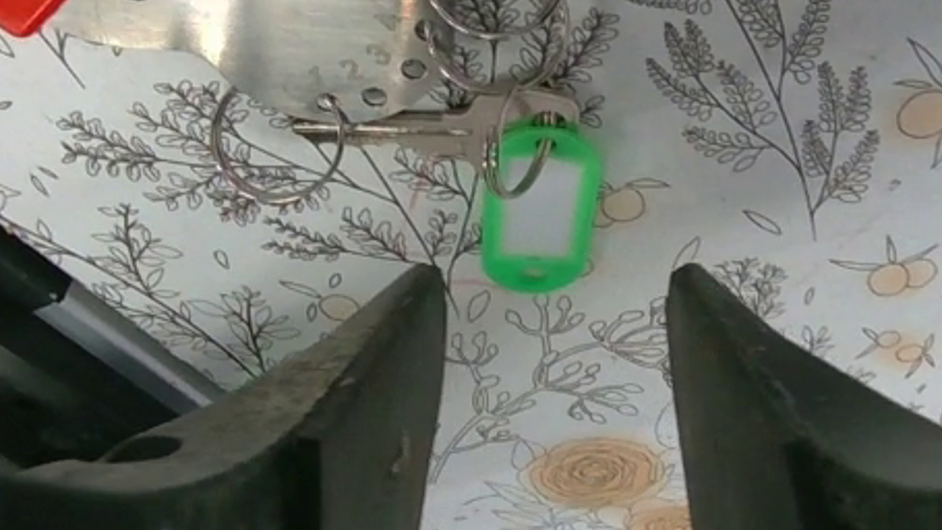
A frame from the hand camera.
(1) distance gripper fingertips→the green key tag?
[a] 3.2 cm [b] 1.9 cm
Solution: a
